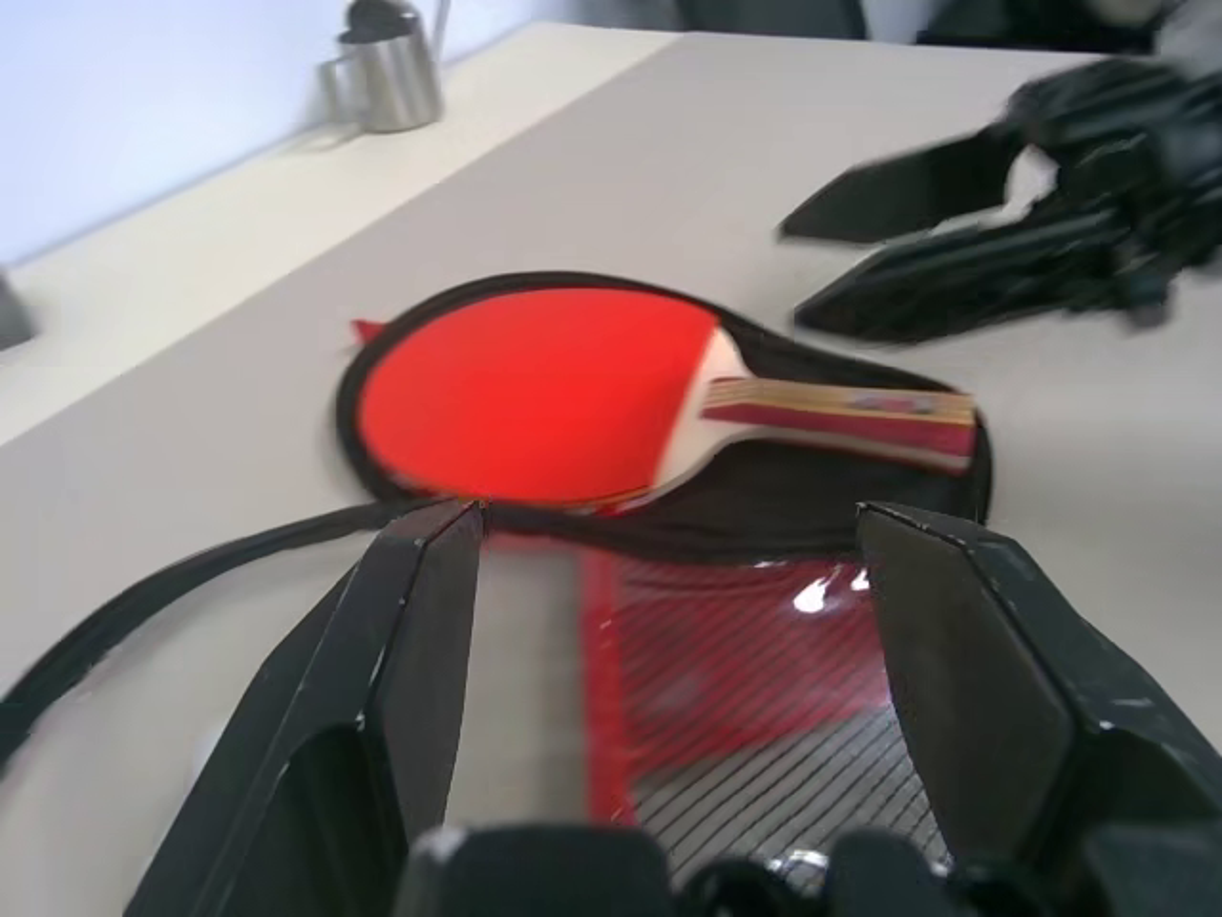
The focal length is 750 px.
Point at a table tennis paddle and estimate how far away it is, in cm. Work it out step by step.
Location: (631, 405)
Endpoints: (358, 398), (969, 398)
Apparent span = 969 − 358 = 611 px
Physical span ≈ 25.0 cm
Depth = focal length × physical span / apparent span = 750 × 25.0 / 611 = 30.7 cm
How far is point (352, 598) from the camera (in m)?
0.071
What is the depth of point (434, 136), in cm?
61.8
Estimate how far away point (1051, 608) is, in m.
0.070
